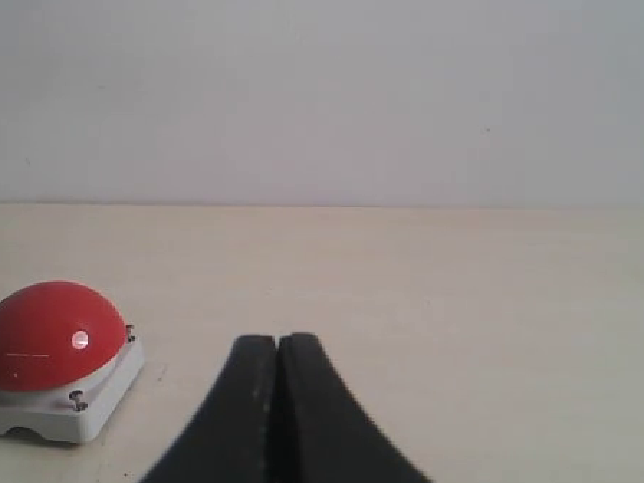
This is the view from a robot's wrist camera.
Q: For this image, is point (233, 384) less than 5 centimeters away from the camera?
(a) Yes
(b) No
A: b
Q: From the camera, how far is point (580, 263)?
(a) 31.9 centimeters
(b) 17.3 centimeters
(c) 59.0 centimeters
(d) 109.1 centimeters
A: c
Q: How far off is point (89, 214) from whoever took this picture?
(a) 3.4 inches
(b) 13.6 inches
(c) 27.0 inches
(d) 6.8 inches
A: c
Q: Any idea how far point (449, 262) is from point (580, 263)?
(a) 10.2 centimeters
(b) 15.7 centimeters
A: a
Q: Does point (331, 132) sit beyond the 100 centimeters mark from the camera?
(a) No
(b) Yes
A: a
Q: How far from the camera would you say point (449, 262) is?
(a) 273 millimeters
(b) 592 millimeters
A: b
